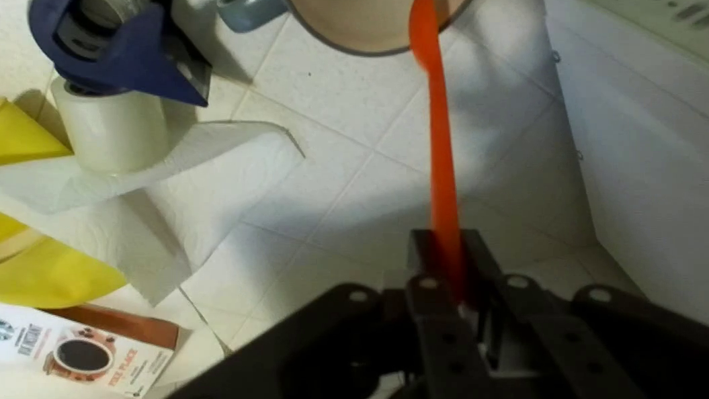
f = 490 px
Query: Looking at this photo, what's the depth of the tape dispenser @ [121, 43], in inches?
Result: Roughly 10.0 inches
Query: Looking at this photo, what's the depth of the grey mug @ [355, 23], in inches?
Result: Roughly 9.9 inches
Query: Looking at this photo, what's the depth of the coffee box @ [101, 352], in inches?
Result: Roughly 17.1 inches
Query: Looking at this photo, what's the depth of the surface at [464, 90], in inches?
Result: Roughly 14.8 inches
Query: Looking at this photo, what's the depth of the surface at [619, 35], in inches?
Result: Roughly 10.1 inches
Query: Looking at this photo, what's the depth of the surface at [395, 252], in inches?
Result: Roughly 18.5 inches
